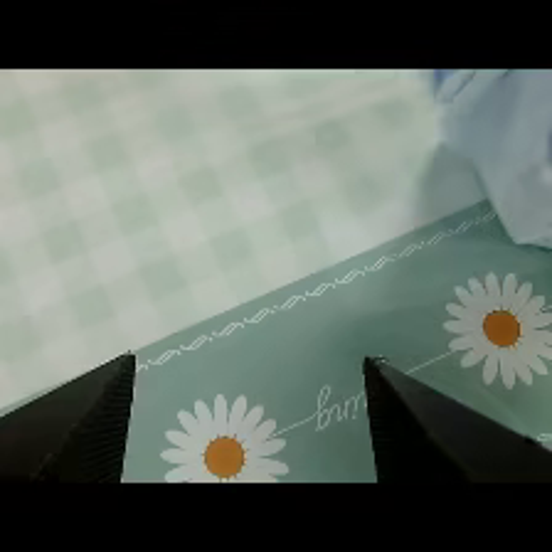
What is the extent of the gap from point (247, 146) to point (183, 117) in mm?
79

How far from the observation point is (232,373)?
1.931ft

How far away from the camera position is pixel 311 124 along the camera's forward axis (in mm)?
663

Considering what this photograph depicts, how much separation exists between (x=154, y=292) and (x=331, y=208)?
0.686 ft

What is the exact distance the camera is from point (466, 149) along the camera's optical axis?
0.666 metres

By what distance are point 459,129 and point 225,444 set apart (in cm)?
43.4

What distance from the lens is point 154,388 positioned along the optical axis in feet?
1.907

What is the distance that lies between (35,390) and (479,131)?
55.3 cm

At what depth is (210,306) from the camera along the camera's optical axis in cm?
60.6

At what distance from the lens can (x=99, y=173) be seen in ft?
2.084

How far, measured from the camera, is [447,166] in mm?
659

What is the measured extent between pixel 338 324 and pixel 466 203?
0.200 meters

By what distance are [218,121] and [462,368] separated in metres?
0.371

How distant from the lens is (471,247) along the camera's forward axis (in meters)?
0.637

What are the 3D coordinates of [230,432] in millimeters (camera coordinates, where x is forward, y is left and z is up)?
(573, 26, -143)

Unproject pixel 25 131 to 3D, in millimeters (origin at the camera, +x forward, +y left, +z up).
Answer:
(643, 251, 167)

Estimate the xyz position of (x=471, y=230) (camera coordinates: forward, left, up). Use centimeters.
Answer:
(64.2, -23.3, 6.0)

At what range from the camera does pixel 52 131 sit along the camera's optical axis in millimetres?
645
